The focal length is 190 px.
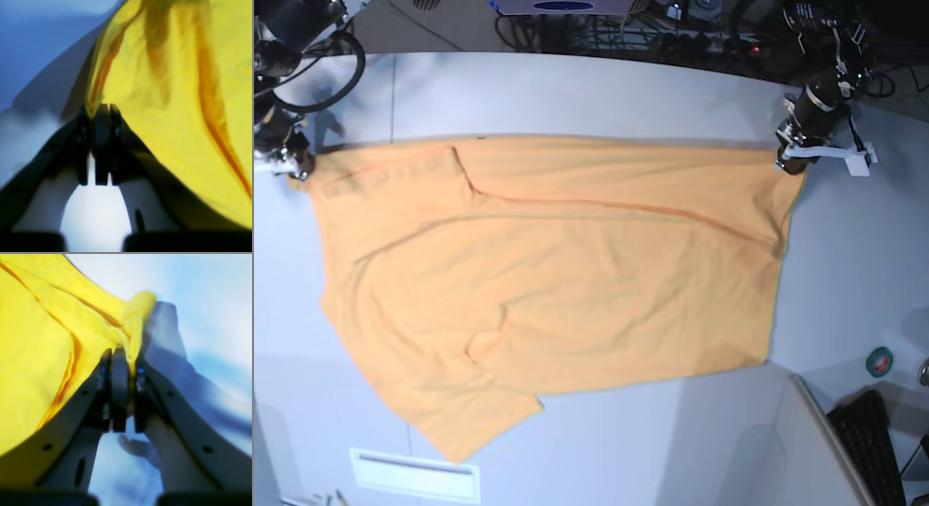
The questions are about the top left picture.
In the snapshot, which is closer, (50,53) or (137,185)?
(137,185)

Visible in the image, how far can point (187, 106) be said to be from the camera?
0.586 feet

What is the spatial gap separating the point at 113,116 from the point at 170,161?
96 millimetres

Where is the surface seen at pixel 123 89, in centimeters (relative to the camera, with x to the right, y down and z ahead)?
(-0.3, -2.9, 15.2)

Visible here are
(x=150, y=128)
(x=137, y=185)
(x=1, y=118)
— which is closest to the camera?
(x=137, y=185)

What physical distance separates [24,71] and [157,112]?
10.8cm

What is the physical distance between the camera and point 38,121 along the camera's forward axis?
128 mm

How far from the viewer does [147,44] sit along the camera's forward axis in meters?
0.160

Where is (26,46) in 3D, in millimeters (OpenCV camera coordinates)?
(-65, -52, 117)

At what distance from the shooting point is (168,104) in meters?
0.169

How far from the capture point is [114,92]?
0.148m

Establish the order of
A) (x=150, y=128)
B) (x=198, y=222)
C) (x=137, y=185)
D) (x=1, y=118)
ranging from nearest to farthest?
(x=198, y=222) < (x=137, y=185) < (x=1, y=118) < (x=150, y=128)

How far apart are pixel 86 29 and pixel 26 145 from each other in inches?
3.75

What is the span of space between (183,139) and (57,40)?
0.440ft

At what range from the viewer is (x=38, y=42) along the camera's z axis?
121mm

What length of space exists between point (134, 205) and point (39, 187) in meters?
0.043

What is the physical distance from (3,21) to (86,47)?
0.183ft

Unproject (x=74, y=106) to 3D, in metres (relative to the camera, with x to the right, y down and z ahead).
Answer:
(-0.040, -0.015, 0.143)

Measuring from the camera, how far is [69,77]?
13.7 centimetres

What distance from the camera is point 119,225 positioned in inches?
7.00

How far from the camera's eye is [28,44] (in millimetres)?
118

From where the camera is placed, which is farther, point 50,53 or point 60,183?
point 50,53

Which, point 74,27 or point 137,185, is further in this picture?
point 74,27
